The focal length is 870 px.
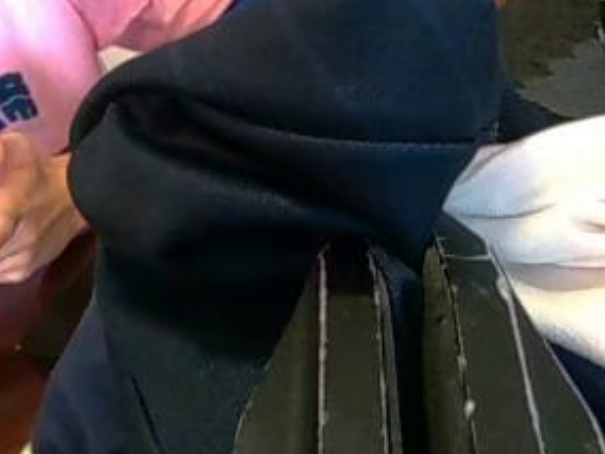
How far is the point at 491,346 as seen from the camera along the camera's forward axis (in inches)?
3.00

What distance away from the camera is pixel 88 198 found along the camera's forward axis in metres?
0.112

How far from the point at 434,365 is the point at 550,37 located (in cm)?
55.2

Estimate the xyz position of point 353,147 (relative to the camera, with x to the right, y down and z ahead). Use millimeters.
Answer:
(5, -8, 88)

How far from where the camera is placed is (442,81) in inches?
3.55

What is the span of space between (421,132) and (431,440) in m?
0.032

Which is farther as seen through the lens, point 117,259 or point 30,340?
point 30,340

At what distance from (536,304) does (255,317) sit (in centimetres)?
3.4

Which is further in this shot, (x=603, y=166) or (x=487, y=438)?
(x=603, y=166)

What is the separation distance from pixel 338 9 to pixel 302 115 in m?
0.012

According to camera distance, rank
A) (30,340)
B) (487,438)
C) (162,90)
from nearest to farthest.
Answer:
1. (487,438)
2. (162,90)
3. (30,340)

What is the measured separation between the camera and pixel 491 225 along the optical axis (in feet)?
0.355

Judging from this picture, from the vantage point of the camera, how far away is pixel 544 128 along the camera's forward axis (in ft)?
0.394

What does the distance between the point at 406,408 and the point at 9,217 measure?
0.436 metres

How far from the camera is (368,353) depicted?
0.250ft

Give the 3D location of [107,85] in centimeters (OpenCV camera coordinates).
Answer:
(-2.4, -1.8, 10.8)

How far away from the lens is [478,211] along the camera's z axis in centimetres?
10.8

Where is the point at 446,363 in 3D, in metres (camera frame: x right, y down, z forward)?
(0.013, 0.012, 0.077)

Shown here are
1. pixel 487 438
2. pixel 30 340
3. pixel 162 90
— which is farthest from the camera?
pixel 30 340

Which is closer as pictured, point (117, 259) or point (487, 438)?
point (487, 438)

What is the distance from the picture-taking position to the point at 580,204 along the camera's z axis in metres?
0.109

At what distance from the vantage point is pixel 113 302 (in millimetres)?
118
